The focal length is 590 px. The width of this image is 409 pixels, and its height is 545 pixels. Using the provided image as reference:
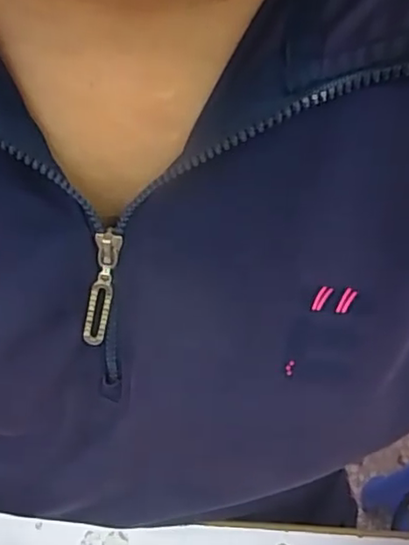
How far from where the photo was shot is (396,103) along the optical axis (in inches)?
6.99

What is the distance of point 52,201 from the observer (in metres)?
0.203

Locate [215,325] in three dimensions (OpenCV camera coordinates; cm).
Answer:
(0.4, 1.9, 20.8)

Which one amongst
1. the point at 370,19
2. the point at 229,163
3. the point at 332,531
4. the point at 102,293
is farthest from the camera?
the point at 332,531

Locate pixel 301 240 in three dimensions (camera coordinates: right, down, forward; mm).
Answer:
(31, -9, 194)

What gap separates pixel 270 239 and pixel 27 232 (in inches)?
3.28

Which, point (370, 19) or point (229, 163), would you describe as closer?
point (370, 19)

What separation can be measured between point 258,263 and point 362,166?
0.138ft

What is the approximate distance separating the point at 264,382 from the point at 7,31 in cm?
13.8

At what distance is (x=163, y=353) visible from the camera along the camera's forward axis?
21.6cm

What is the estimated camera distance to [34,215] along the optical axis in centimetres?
20.4

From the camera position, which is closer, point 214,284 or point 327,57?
point 327,57

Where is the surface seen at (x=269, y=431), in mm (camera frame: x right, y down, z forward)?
(25, 62, 221)

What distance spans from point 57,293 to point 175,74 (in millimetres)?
83

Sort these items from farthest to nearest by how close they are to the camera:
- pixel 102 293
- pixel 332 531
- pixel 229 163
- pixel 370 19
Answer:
pixel 332 531
pixel 102 293
pixel 229 163
pixel 370 19

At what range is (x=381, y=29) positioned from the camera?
16.7 centimetres

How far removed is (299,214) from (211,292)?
3.9 cm

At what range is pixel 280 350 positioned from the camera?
0.206 metres

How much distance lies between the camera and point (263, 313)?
20.3cm

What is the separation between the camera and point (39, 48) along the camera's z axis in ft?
0.615

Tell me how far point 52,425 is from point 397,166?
16.0 cm

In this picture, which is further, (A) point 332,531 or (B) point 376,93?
(A) point 332,531

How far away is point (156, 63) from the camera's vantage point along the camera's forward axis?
0.189 metres
